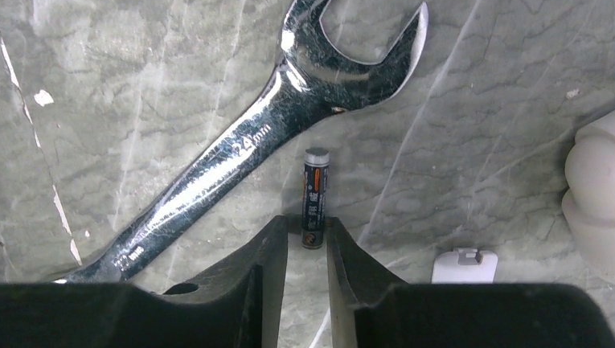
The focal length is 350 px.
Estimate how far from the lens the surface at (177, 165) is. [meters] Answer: 0.145 m.
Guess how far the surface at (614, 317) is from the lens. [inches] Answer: 6.4 in.
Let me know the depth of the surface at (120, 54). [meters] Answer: 0.130 m.
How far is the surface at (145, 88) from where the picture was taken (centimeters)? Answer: 13.5 cm.
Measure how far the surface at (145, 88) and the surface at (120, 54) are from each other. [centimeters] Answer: 1.5 cm.
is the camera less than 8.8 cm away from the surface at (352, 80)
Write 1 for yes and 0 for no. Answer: 0
